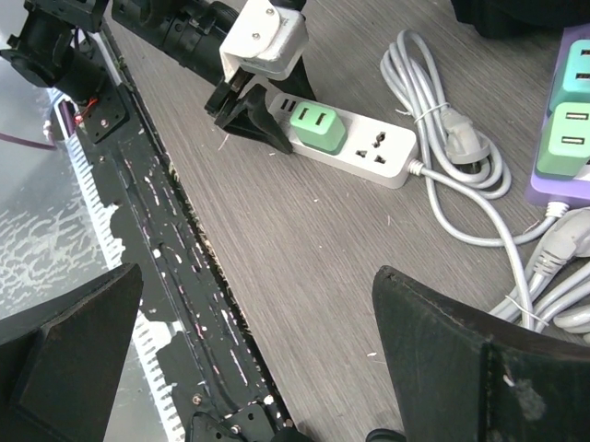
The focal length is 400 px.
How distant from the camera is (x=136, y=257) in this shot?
18.74 inches

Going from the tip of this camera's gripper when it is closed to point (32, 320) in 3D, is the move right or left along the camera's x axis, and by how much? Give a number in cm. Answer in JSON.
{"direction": "left", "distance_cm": 4.4}

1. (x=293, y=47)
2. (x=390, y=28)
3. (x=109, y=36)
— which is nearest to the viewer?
(x=293, y=47)

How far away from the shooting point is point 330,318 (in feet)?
1.251

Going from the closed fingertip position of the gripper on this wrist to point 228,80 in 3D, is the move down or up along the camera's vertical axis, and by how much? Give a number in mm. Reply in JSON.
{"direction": "up", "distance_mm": 137}

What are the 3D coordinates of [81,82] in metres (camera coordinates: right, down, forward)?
(-0.302, -0.197, 0.539)

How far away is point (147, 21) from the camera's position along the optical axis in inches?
12.47

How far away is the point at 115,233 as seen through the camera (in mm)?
498

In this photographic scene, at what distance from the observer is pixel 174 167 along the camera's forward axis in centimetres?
49.6

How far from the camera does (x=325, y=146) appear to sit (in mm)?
375

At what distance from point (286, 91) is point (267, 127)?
0.224 ft

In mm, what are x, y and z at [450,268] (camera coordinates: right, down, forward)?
(134, 41, 357)

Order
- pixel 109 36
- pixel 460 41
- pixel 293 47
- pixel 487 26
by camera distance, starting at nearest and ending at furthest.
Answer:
1. pixel 293 47
2. pixel 487 26
3. pixel 460 41
4. pixel 109 36

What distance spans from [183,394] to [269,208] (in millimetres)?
217

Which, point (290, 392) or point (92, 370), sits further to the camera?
point (290, 392)

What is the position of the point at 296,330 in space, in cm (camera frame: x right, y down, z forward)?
(0.1, 10.7, 38.9)

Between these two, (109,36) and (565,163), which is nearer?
(565,163)

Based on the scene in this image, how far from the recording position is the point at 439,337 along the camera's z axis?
0.096m

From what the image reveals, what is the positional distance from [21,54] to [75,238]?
0.236 metres

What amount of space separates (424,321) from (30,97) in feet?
2.511

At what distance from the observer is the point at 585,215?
0.294m

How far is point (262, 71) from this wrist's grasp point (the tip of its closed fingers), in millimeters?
208

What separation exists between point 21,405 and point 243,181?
39.0cm

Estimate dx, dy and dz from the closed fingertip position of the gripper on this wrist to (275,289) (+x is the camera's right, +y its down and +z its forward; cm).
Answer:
(-0.5, 5.0, 26.0)

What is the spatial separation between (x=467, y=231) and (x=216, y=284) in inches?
10.04

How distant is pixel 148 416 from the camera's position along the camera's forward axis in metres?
0.416

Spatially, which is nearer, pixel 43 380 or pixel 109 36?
pixel 43 380
